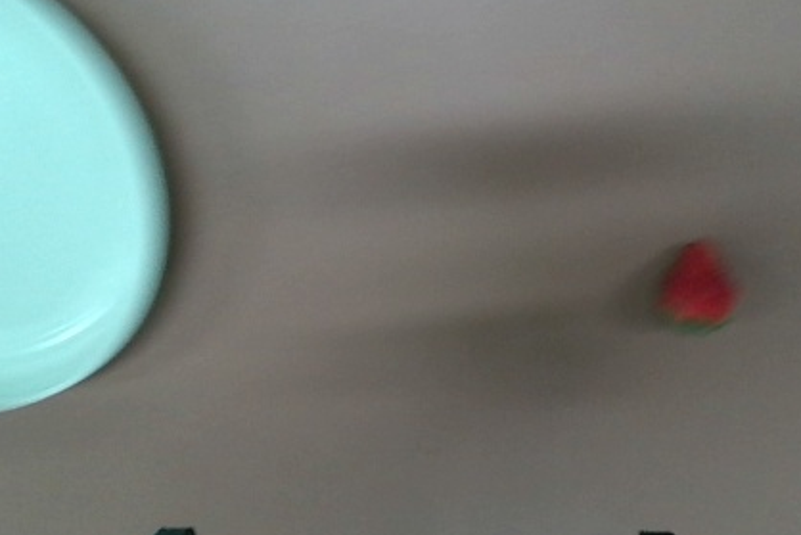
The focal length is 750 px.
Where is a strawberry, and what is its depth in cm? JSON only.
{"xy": [696, 300], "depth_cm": 31.3}
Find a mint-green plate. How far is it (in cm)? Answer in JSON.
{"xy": [6, 188], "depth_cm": 32.1}
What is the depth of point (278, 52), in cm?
30.5
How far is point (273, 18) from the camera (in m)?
0.30
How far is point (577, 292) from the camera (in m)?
0.33
